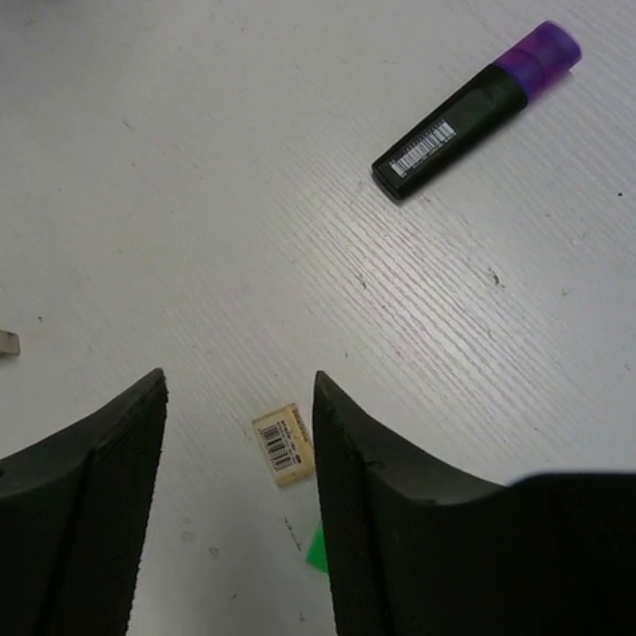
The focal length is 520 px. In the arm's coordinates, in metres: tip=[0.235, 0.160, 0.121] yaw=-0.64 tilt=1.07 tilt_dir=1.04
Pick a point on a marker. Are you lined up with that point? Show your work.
Marker: pixel (514, 80)
Going straight down, the gripper lands at: (291, 398)
Gap right in the image ≈ 0.108 m
Gap up in the image ≈ 0.146 m
Image right, in the arm's axes = (cos(yaw), sin(yaw)) = (cos(-0.64), sin(-0.64)) = (0.802, -0.597)
Image up, in the arm's axes = (-sin(yaw), cos(yaw)) = (0.597, 0.802)
Move = gap right × image right + gap up × image up = 0.108 × (0.802, -0.597) + 0.146 × (0.597, 0.802) = (0.174, 0.053) m
Target = tip + move = (0.235, 0.160) + (0.174, 0.053) = (0.409, 0.213) m
Distance to move = √(0.174² + 0.053²) = 0.182 m
Lined up (within 0.02 m)? 0.182 ≥ 0.02, so no
